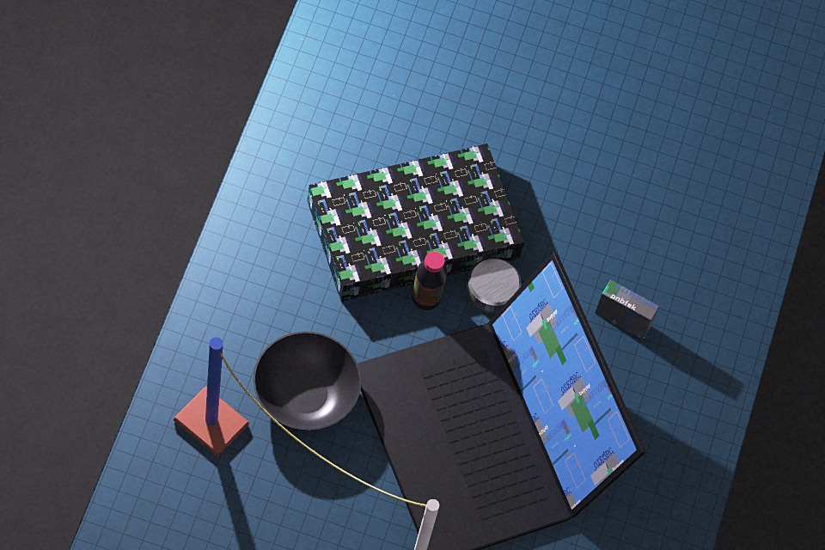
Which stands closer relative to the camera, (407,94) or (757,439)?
(407,94)

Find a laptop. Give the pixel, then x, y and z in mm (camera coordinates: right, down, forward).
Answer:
[504, 418], at (141, 223, 3854)

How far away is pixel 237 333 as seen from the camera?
3.889 meters

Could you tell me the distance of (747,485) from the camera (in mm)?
4742

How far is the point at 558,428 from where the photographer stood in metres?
3.797

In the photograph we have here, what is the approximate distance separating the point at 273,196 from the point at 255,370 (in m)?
0.337

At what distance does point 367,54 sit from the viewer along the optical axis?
414.1cm

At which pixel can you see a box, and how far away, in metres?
(626, 309), 3.901 metres

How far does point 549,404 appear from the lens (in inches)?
150.01

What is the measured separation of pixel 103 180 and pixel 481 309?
1.223 metres

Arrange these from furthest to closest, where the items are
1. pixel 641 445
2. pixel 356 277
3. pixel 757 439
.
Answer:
pixel 757 439, pixel 356 277, pixel 641 445

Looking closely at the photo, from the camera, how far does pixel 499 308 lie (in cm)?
392.8

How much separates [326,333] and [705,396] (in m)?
0.604

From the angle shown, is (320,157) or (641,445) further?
(320,157)

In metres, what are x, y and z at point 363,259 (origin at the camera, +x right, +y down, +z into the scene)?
(-0.076, -0.025, 3.906)

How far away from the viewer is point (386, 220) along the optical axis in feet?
12.929

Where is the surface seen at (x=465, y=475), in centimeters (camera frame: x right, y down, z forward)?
(8.1, 30.6, 380.5)

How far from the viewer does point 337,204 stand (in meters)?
3.945

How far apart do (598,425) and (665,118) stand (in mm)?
662
